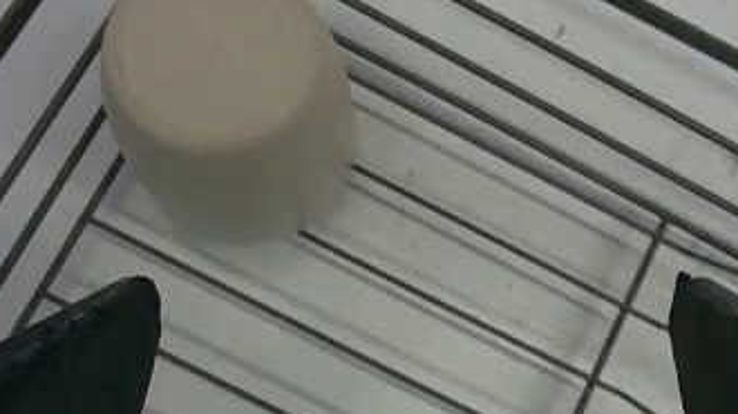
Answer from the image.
<question>Stitching this image onto the right end of a panorama, would the beige cup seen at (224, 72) sit nearer the stitch line than the far edge?</question>
<answer>Yes</answer>
<question>If the robot's rightward approach in the camera view was meant to end in line with the beige cup, which error did it make, stopped short or overshot?</question>
<answer>Overshot</answer>
